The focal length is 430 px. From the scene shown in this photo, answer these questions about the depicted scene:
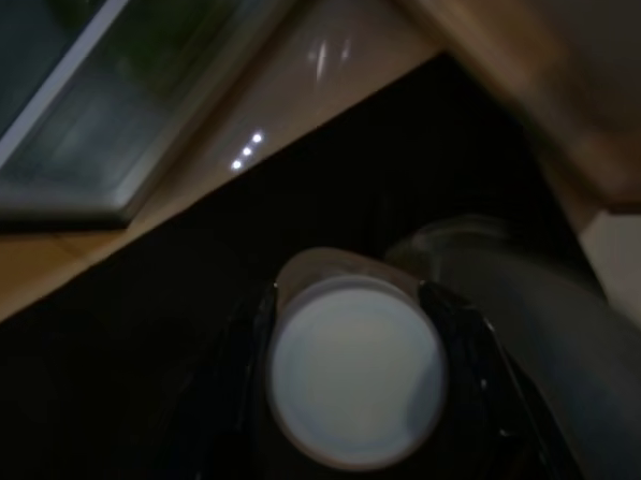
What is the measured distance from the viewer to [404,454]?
7.9cm

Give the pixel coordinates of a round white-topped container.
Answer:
(357,381)

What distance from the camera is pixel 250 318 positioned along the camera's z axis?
8.8 cm

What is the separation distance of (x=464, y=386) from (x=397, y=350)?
0.014 meters

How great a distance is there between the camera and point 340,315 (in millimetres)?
85

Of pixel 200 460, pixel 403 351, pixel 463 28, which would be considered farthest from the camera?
pixel 463 28

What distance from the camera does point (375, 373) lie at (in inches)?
3.24

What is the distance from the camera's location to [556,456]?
0.203 feet

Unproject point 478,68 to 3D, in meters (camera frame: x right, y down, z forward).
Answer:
(0.205, -0.222, 0.557)

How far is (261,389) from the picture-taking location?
0.252 feet

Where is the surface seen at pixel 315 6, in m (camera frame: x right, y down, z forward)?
(-0.007, -0.299, 0.553)

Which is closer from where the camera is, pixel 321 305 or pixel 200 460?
pixel 200 460

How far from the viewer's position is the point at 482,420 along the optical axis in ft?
0.223

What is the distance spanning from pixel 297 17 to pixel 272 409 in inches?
22.40

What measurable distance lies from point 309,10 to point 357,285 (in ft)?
1.825

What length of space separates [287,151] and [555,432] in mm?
511

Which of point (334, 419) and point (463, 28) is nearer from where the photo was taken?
point (334, 419)

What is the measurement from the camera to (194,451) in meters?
0.061
